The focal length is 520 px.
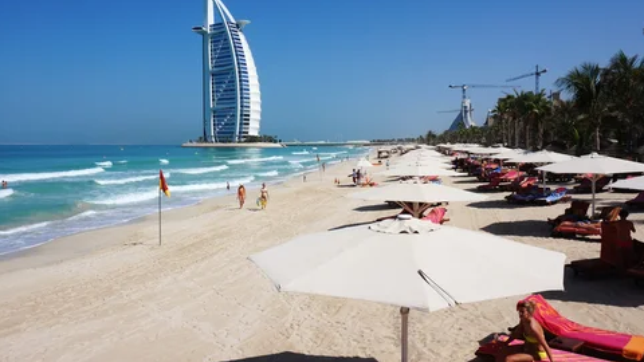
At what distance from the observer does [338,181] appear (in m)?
31.6

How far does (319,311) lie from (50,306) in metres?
4.49

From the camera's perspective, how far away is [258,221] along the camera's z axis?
16546 mm

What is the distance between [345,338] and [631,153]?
868 inches

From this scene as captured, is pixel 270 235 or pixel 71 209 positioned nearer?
pixel 270 235

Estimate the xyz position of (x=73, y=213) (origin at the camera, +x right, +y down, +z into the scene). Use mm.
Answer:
(-9956, 1314, 20677)

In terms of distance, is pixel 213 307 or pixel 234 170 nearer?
pixel 213 307

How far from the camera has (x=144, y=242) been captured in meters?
14.0

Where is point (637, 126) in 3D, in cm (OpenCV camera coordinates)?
(2221, -383, 3680)

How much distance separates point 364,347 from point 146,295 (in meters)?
4.32

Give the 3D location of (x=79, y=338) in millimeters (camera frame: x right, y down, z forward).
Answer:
(-3129, 2035, 6705)

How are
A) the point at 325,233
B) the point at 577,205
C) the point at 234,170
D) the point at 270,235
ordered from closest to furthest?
the point at 325,233, the point at 577,205, the point at 270,235, the point at 234,170

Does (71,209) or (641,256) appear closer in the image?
(641,256)

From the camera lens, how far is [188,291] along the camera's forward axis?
8636 mm

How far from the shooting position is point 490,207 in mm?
15928

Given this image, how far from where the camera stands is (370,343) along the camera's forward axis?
594 centimetres

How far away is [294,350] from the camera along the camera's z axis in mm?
5889

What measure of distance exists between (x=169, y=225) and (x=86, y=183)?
22.0 m

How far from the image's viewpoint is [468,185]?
77.7 feet

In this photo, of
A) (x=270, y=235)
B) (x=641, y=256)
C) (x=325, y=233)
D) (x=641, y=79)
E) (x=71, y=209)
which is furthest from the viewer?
(x=641, y=79)

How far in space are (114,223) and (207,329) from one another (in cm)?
1278

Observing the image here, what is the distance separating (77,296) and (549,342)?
24.1 ft

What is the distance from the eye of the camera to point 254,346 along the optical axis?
6078 mm
